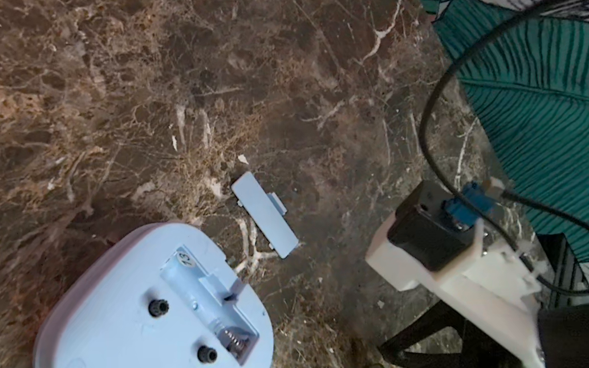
I want to know how far the spot at pixel (413,208) is from the camera. (Unit: mm) Leave out the unit. 209
Give me the depth of the spot at pixel (218,306). (Unit: mm) Leave out the unit. 172
What's the distance from my viewpoint to the spot at pixel (255,125)? (Unit: mm) Leave out the unit. 269
Looking at this photo, what's the depth of the spot at pixel (293,229)? (Unit: mm) Leave out the unit. 269
How far from the camera would you say the spot at pixel (453,288) is? (Unit: mm) Leave out the unit. 210
How much distance separates the camera from the spot at pixel (73,270)? (Unit: mm) Leave out the unit. 163
